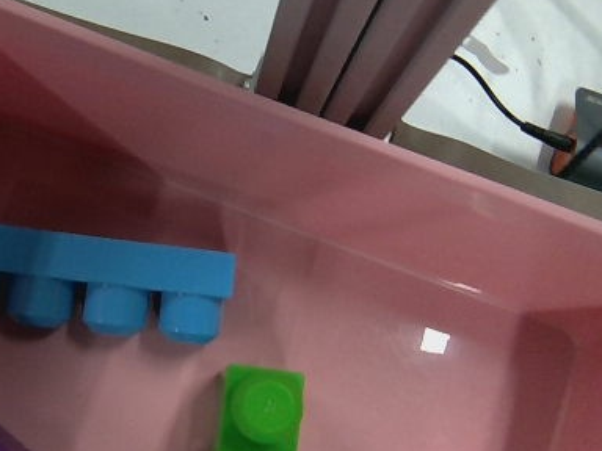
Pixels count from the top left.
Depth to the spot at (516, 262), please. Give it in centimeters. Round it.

Approximately 34 cm.

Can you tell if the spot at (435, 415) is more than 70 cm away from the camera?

No.

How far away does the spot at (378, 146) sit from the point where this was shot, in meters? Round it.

Approximately 0.28 m.

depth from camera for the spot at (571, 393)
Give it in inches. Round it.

Approximately 15 in.

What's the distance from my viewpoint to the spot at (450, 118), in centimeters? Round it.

Approximately 51 cm.

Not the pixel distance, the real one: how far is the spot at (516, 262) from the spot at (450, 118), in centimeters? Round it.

Approximately 20 cm.

